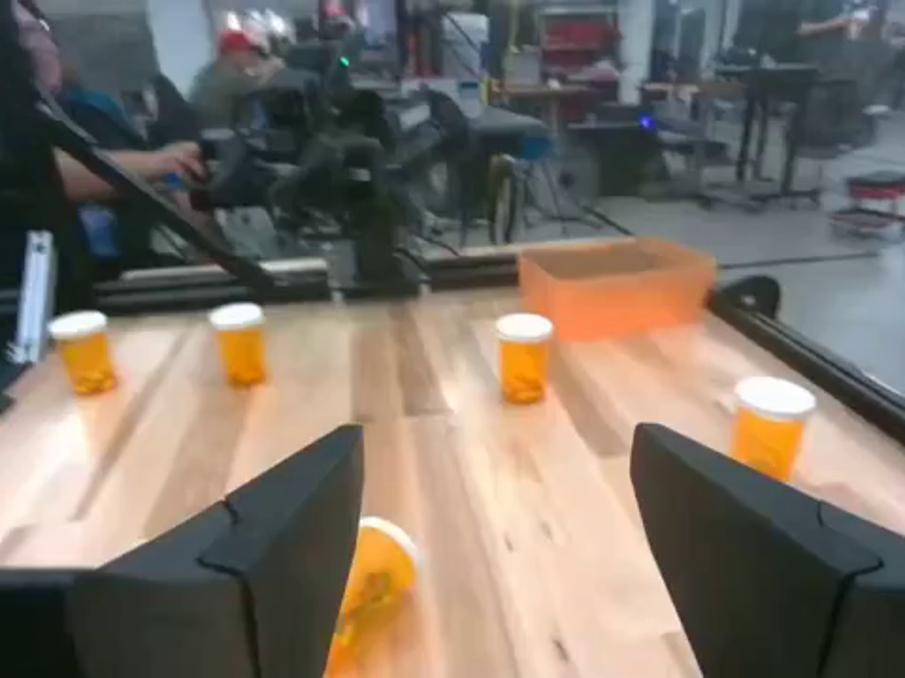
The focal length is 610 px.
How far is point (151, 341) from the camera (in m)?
0.667
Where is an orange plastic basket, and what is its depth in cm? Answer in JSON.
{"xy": [613, 289], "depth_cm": 61.0}
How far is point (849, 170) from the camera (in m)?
4.389
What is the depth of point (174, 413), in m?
0.523
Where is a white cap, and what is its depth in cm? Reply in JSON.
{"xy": [772, 396], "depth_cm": 39.0}
